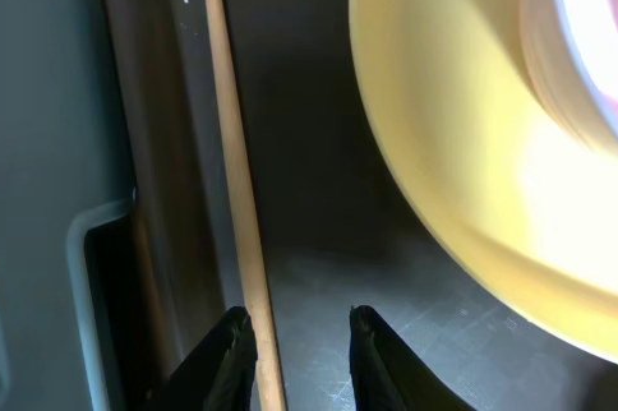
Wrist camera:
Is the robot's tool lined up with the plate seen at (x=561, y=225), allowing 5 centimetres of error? no
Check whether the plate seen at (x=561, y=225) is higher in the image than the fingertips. yes
